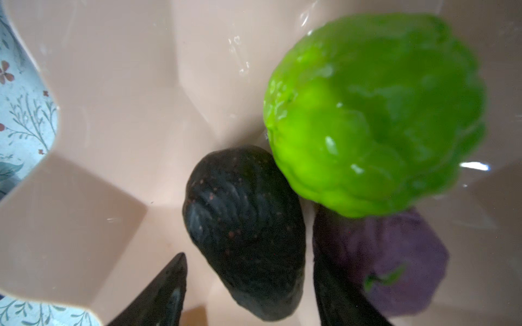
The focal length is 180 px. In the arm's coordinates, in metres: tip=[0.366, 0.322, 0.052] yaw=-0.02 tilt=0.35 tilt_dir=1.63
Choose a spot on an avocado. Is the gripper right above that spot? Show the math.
Avocado: at (245, 234)
Spot straight below the gripper: (249, 263)
Error right in the image ≈ -0.001 m
Error up in the image ≈ 0.024 m
Image right, in the arm's axes = (cos(yaw), sin(yaw)) = (cos(-0.02), sin(-0.02)) = (1.000, -0.020)
Image up, in the arm's axes = (-sin(yaw), cos(yaw)) = (0.020, 1.000)
Move = error right * image right + error up * image up = -0.001 * (1.000, -0.020) + 0.024 * (0.020, 1.000) = (-0.001, 0.024) m
Goal = tip + move = (0.366, 0.322) + (-0.001, 0.024) = (0.365, 0.346) m
Length of the move = sqrt((-0.001)^2 + 0.024^2) = 0.024 m
Lined up (within 0.02 m)? 0.024 >= 0.02, so no
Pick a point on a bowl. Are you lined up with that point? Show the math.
Bowl: at (113, 112)
Spot straight below the gripper: (249, 263)
Error right in the image ≈ -0.061 m
Error up in the image ≈ 0.071 m
Image right, in the arm's axes = (cos(yaw), sin(yaw)) = (cos(-0.02), sin(-0.02)) = (1.000, -0.020)
Image up, in the arm's axes = (-sin(yaw), cos(yaw)) = (0.020, 1.000)
Move = error right * image right + error up * image up = -0.061 * (1.000, -0.020) + 0.071 * (0.020, 1.000) = (-0.060, 0.072) m
Goal = tip + move = (0.366, 0.322) + (-0.060, 0.072) = (0.306, 0.394) m
Length of the move = sqrt((-0.060)^2 + 0.072^2) = 0.094 m
Lined up (within 0.02 m)? 0.094 >= 0.02, so no
